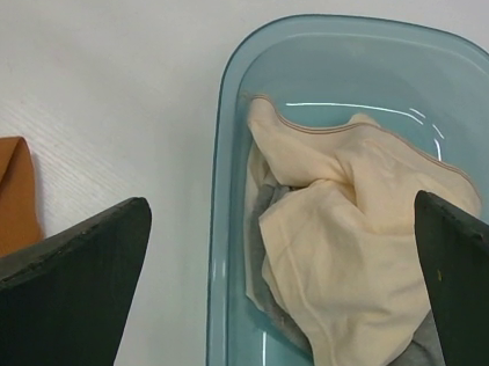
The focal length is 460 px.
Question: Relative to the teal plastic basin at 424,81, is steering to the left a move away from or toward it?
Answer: away from

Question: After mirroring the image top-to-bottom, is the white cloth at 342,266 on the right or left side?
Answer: right

